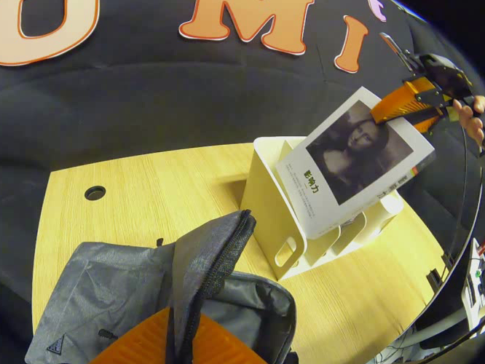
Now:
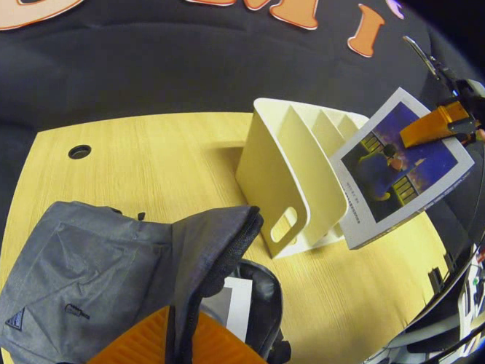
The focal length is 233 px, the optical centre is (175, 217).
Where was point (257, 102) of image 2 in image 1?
[256, 142]
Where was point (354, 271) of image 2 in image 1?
[352, 282]
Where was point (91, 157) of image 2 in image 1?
[106, 198]
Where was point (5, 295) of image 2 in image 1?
[44, 326]
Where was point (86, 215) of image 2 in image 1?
[109, 251]
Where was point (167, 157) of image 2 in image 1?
[176, 194]
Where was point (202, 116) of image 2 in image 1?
[204, 150]
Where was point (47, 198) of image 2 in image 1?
[71, 238]
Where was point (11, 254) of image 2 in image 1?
[43, 291]
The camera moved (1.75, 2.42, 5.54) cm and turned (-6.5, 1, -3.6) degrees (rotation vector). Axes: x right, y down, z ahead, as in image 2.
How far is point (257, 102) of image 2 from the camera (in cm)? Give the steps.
Same point in image 1: (256, 142)
Lens distortion: too large to triangulate
Depth ≈ 33.4 cm
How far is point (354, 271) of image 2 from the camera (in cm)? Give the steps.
Same point in image 1: (352, 282)
Lens distortion: too large to triangulate
Depth ≈ 34.7 cm
